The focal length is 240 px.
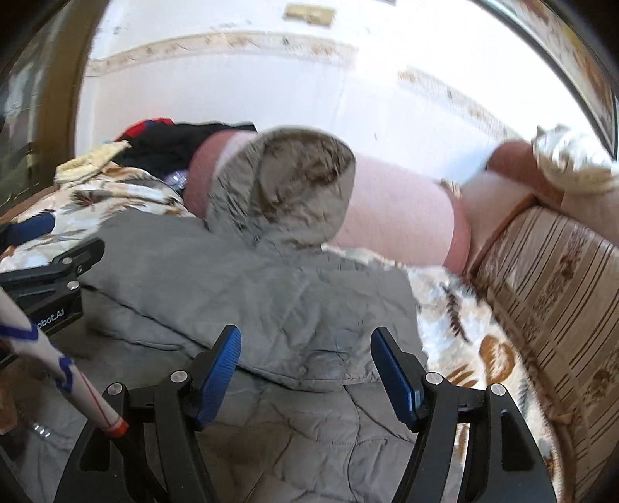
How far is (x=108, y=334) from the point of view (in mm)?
168

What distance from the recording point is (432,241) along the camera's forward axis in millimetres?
544

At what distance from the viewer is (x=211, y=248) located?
276 mm

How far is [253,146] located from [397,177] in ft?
1.263

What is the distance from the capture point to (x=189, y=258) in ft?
0.810

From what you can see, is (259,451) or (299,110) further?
(299,110)

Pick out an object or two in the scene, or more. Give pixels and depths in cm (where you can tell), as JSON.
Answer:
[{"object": "hood", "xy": [287, 185], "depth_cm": 46.8}, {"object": "striped sofa cushion", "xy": [549, 278]}, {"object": "jacket", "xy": [250, 294], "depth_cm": 23.3}]

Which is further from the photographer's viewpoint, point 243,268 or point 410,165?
point 410,165

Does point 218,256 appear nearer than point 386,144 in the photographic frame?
Yes

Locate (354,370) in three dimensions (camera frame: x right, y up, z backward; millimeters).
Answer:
(49, -103, -218)

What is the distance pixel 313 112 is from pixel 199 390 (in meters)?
0.814

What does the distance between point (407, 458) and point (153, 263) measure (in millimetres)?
317

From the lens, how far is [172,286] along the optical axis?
20.3 centimetres

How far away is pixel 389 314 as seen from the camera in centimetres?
27.6

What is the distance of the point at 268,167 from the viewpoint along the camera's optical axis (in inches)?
17.13

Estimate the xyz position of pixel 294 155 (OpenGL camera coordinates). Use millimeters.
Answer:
(-24, 227, -444)

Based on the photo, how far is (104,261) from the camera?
20.3 centimetres

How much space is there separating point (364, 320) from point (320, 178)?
321mm
